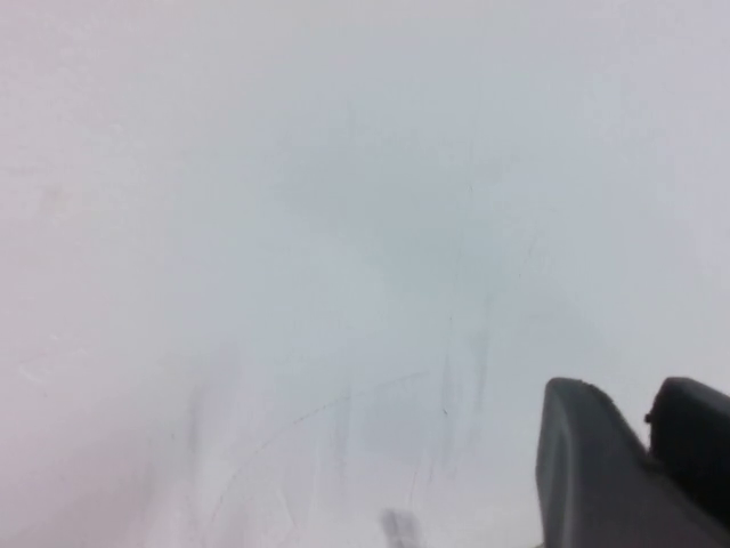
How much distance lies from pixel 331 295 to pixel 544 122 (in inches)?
3.87

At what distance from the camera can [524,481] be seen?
340 mm

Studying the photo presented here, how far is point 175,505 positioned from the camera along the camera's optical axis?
23.0 centimetres

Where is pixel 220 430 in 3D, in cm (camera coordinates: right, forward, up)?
(-4.6, 22.7, -4.6)

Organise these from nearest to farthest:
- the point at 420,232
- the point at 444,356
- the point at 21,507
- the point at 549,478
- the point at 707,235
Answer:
the point at 549,478 → the point at 21,507 → the point at 420,232 → the point at 444,356 → the point at 707,235

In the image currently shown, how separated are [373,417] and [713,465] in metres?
0.176

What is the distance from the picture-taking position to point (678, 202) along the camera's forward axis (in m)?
0.311

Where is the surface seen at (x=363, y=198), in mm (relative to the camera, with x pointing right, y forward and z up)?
(1, 218, 29)

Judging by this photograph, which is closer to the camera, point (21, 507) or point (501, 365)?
point (21, 507)

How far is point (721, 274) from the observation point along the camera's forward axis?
348 millimetres

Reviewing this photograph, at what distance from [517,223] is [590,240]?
4.7cm

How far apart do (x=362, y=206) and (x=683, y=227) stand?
0.589ft

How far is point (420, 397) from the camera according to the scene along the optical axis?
0.275m

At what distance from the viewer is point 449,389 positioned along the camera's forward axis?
28.3cm

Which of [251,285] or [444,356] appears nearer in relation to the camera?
[251,285]

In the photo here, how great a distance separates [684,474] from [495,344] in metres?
0.184

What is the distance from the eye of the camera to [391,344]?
9.97 inches

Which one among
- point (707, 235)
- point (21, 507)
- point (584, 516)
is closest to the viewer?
point (584, 516)

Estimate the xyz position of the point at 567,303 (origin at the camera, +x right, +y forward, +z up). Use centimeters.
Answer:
(8.9, 30.0, -0.6)

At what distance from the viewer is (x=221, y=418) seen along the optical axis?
0.225 metres

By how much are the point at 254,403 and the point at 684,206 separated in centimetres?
21.4

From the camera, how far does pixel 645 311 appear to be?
333mm

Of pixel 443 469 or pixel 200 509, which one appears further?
pixel 443 469
